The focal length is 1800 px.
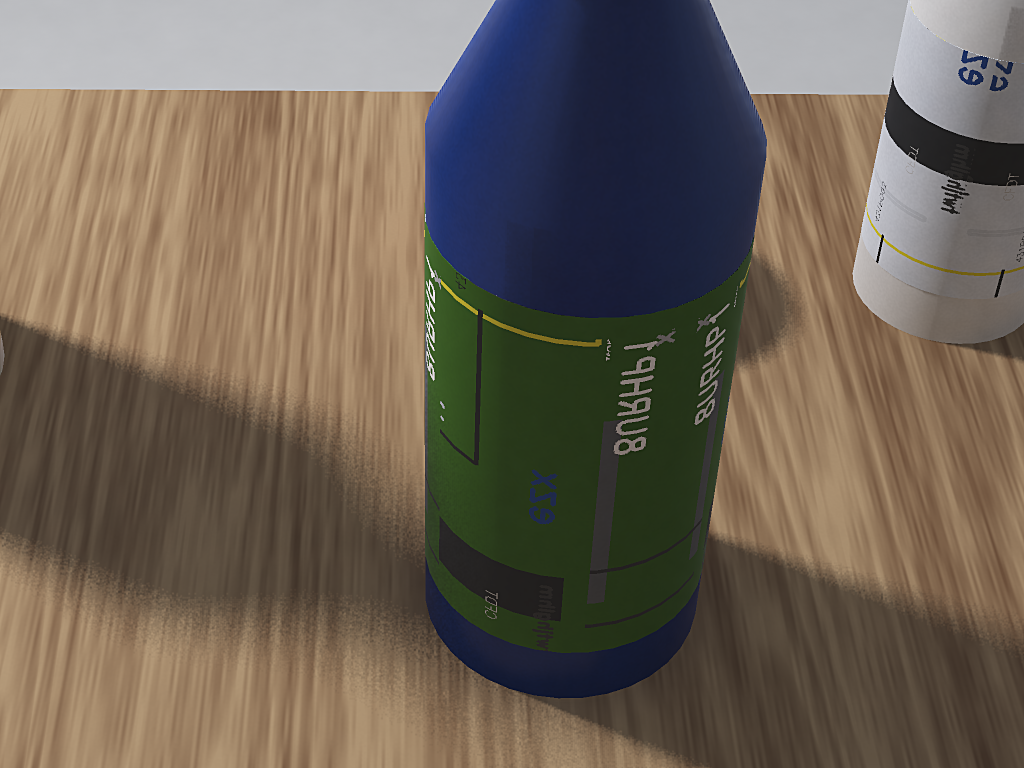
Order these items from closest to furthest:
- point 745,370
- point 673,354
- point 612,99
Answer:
point 612,99, point 673,354, point 745,370

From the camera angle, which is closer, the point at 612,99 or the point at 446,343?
the point at 612,99

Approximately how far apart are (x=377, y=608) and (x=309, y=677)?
0.023 metres

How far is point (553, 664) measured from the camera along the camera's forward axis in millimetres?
367

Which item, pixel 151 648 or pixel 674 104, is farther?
pixel 151 648

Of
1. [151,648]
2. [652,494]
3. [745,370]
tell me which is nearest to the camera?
[652,494]

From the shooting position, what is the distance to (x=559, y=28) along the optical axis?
0.935ft

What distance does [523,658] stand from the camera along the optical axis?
0.368m

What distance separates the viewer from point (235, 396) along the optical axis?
1.440 ft

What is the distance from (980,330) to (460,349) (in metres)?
0.188

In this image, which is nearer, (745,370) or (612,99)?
(612,99)

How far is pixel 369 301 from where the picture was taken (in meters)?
0.467

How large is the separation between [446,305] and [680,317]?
0.042 metres

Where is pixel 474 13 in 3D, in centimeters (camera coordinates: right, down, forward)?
(-4.2, -41.8, 202.6)

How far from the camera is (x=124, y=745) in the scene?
0.362 meters

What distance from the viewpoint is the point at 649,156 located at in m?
0.290

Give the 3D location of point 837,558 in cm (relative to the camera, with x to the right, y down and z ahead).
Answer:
(7.4, 3.9, 40.6)

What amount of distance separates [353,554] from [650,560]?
81 millimetres

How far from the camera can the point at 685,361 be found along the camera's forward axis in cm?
31.8

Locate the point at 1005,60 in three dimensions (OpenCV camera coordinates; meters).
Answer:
(0.112, -0.073, 0.406)

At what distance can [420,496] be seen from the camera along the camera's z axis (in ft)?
1.365

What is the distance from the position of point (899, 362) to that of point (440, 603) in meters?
0.147

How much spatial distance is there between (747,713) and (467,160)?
14.1cm
